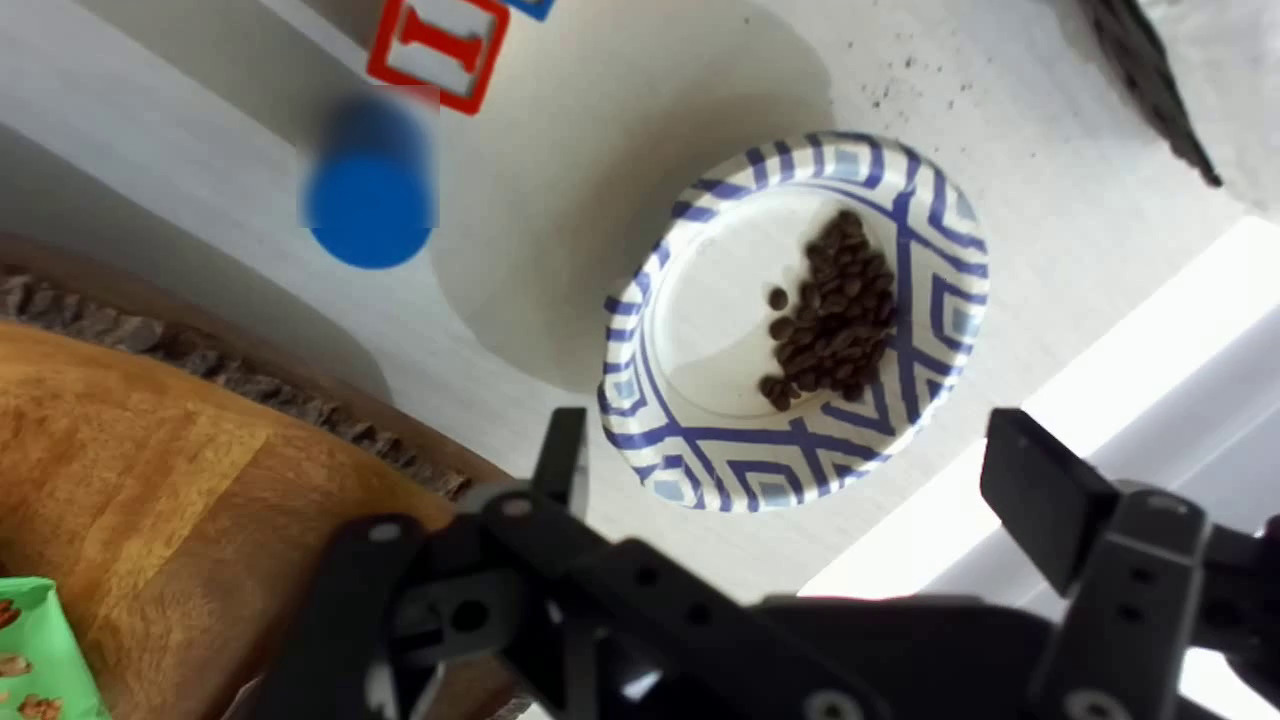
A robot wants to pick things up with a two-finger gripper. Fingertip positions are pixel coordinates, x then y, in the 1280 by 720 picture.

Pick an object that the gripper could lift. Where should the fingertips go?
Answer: [[272, 155], [470, 194]]

